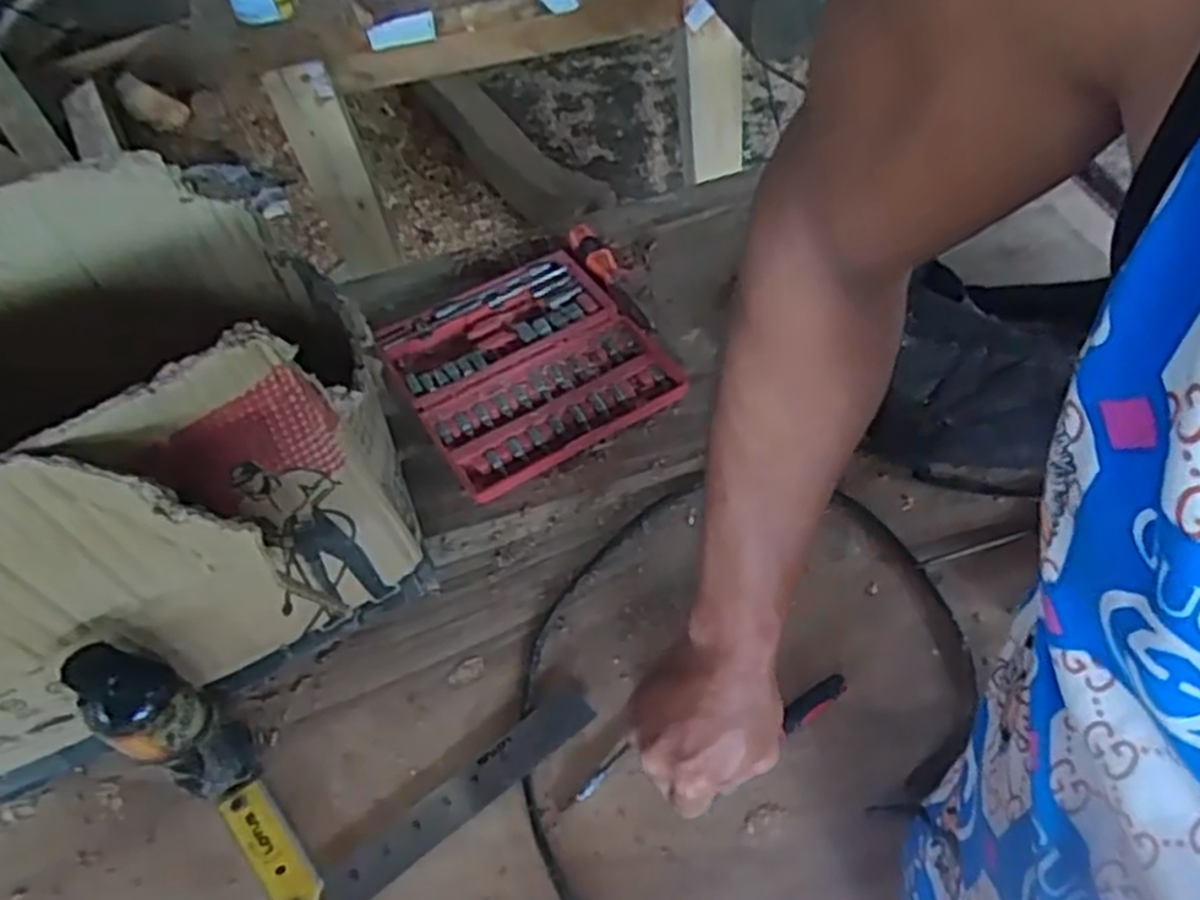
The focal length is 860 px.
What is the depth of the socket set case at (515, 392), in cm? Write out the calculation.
Opposite edges: (423, 430), (640, 316)
True size ~ 24.4 cm
Size in the image = sqrt((640 - 423)**2 + (430 - 316)**2) = 245 px
Distance from the camera = focal length * true size / size in the image = 860 * 24.4 / 245 = 85.6 cm
